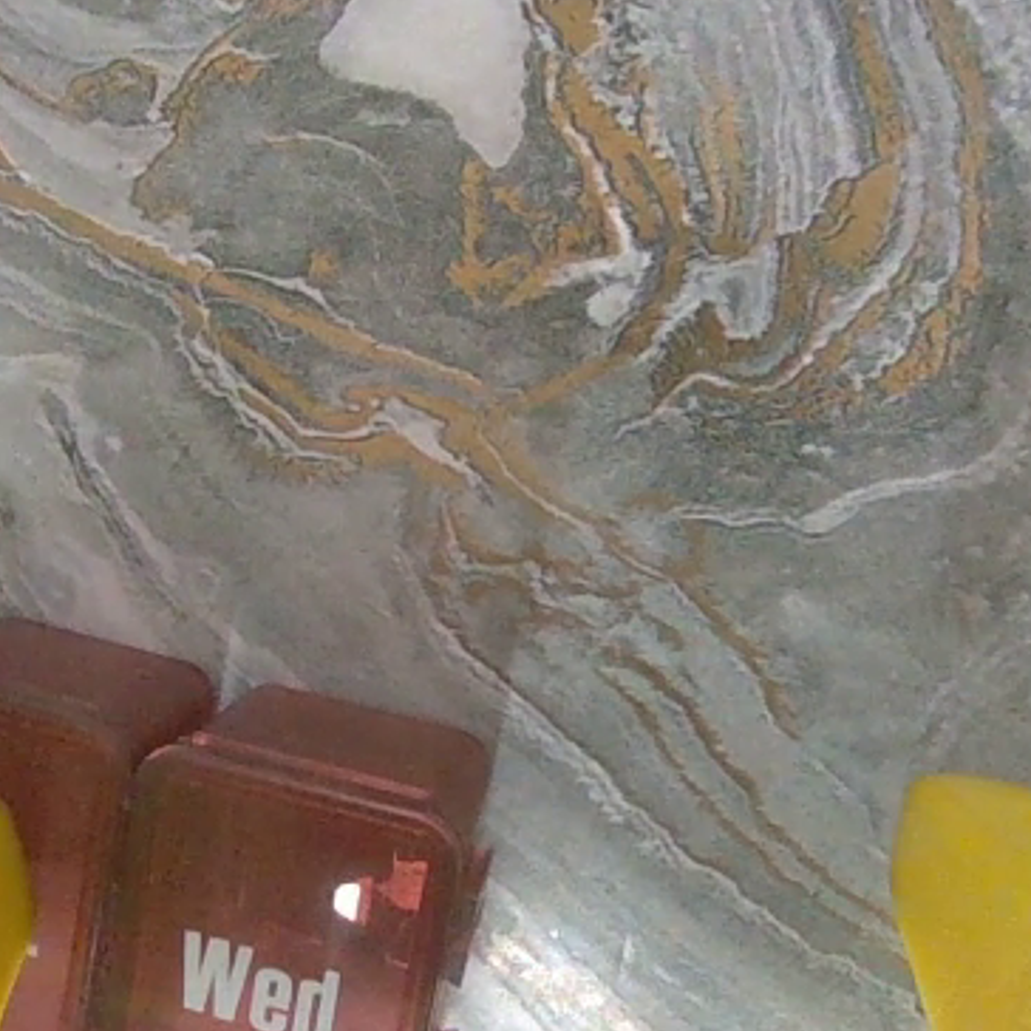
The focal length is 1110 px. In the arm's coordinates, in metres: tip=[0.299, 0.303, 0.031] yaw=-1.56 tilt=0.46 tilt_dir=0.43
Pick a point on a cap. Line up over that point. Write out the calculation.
Cap: at (26, 715)
Where the gripper would land: (455, 839)
Offset right in the picture ≈ -0.035 m
Offset up in the picture ≈ 0.011 m
Picture right, in the arm's axes = (cos(yaw), sin(yaw)) = (cos(-1.56), sin(-1.56)) = (0.011, -1.000)
Picture up, in the arm's axes = (-sin(yaw), cos(yaw)) = (1.000, 0.011)
Move = offset right * picture right + offset up * picture up = -0.035 * (0.011, -1.000) + 0.011 * (1.000, 0.011) = (0.011, 0.035) m
New position = tip + move = (0.299, 0.303) + (0.011, 0.035) = (0.310, 0.338) m
Length of the move = sqrt(0.011^2 + 0.035^2) = 0.037 m
Lined up before the move (within 0.02 m)? 0.037 >= 0.02, so no
